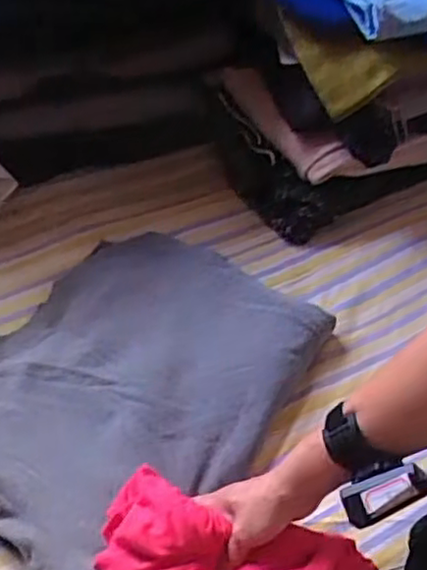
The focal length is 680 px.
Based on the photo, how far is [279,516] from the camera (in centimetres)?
59.5

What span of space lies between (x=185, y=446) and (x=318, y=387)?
17.3 centimetres

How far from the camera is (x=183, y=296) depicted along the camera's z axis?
2.725ft

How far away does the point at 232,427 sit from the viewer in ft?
2.346

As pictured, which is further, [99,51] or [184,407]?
[99,51]

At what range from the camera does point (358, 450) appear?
548 mm

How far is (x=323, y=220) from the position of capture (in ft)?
2.993

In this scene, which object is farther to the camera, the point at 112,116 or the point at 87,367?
the point at 112,116

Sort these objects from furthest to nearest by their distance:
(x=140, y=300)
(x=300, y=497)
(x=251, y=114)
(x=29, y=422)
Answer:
(x=251, y=114), (x=140, y=300), (x=29, y=422), (x=300, y=497)

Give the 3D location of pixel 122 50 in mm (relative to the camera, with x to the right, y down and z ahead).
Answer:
(-127, -328, 1013)

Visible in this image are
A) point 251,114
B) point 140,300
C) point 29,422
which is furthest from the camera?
point 251,114

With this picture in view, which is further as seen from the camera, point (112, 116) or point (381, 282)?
point (112, 116)

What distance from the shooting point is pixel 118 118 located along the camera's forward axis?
3.334 ft

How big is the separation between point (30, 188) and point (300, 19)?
0.427 metres

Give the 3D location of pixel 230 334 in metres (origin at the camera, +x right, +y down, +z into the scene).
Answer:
(0.020, 0.059, 0.791)

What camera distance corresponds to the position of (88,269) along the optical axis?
2.809 feet

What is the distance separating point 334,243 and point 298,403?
0.256m

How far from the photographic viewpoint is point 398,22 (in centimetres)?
81.7

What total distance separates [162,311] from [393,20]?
431mm

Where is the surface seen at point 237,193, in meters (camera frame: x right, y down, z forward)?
(0.035, -0.130, 1.001)

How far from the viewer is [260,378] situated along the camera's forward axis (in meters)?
0.743

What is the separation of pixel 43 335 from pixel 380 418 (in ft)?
1.362

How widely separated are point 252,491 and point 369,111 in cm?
50.5
